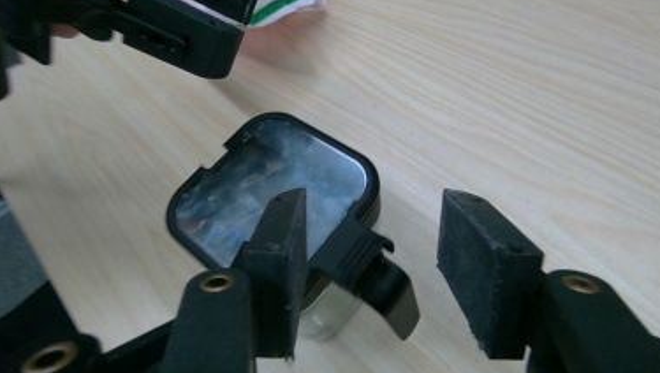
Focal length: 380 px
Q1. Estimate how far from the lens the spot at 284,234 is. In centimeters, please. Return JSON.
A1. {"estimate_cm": 7.8}

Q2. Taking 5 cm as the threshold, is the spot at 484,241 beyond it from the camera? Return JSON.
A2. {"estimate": true}

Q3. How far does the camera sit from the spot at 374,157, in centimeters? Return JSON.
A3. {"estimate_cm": 26.1}

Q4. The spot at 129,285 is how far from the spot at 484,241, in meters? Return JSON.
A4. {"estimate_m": 0.239}

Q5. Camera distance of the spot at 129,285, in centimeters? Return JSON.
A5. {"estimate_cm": 24.6}

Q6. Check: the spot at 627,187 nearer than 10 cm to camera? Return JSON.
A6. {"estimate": false}

